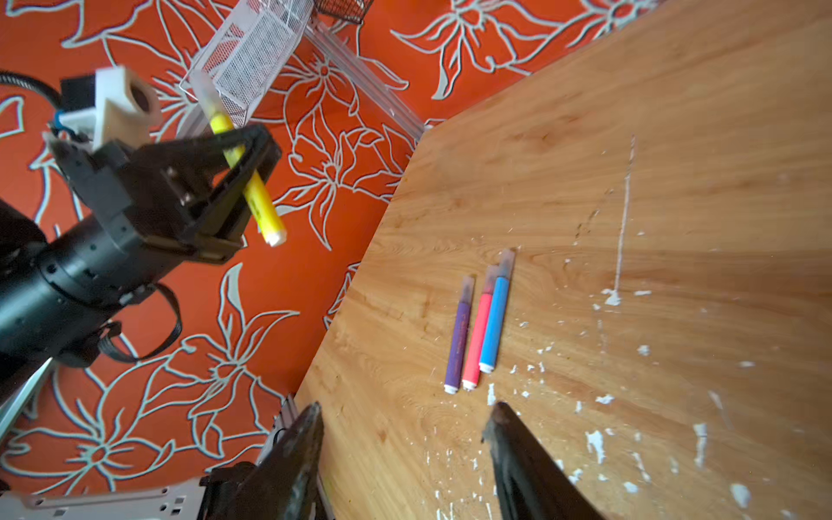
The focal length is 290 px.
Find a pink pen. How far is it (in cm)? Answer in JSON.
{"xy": [472, 363], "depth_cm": 31.2}
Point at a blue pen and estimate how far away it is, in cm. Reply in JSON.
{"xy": [501, 286], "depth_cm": 33.2}
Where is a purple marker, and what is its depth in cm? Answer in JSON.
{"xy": [463, 311], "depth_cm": 36.1}
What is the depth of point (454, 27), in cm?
54.4
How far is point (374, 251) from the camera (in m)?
0.687
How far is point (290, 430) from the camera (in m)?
0.081
